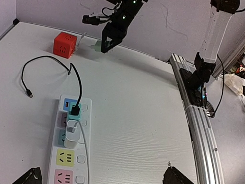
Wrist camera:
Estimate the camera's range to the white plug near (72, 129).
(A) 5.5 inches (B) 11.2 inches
(B)

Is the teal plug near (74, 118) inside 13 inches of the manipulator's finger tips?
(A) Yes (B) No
(A)

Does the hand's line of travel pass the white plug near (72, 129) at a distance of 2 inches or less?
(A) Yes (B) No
(B)

